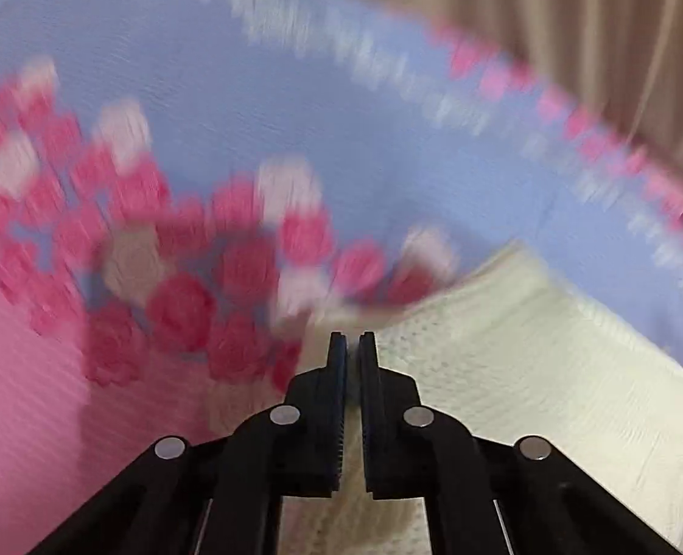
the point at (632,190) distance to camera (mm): 296
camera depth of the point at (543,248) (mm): 233
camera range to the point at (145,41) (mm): 181
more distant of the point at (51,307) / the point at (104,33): point at (104,33)
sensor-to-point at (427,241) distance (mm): 205
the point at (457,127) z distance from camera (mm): 240
